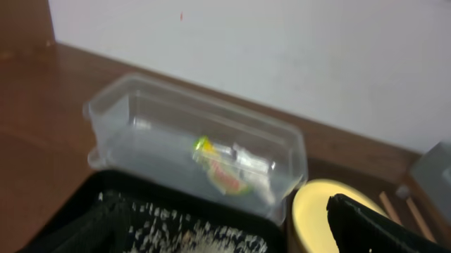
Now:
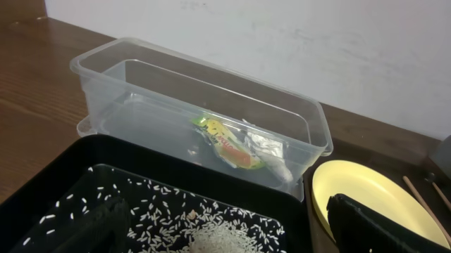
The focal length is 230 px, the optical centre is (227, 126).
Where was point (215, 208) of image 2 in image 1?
[207, 230]
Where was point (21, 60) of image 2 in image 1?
[35, 90]
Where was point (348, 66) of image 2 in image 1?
[334, 88]
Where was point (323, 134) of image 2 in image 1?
[301, 163]
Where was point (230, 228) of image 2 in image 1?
[218, 249]
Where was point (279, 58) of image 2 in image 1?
[270, 81]
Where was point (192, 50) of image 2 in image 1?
[190, 73]
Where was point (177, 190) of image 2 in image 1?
[174, 215]
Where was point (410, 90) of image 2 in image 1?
[392, 109]
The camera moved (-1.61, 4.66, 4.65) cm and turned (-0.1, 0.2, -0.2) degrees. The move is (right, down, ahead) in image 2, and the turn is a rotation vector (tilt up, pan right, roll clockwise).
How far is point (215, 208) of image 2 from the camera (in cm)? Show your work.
Same point in image 1: (207, 230)
Lens distortion: small
With the camera's turn undone = (207, 230) rotated by (0.1, -0.2, 0.2) degrees = (206, 229)
Parallax in y = 229 - 208 = 21 px
Pixels from centre = 229 - 126 = 103 px
Depth = (focal length * move down - pixels from centre * move ahead) / parallax = (230 * 4.66 - 103 * 4.65) / 21 = (1071.8 - 478.95) / 21 = 592.85 / 21 = 28.2 cm
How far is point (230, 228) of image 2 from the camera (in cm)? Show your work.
Same point in image 1: (218, 249)
Lens distortion: small
With the camera's turn undone = (218, 249) rotated by (0.1, -0.2, 0.2) degrees = (217, 248)
Parallax in y = 248 - 228 = 20 px
Pixels from centre = 248 - 126 = 122 px
Depth = (focal length * move down - pixels from centre * move ahead) / parallax = (230 * 4.66 - 122 * 4.65) / 20 = (1071.8 - 567.3) / 20 = 504.5 / 20 = 25.2 cm
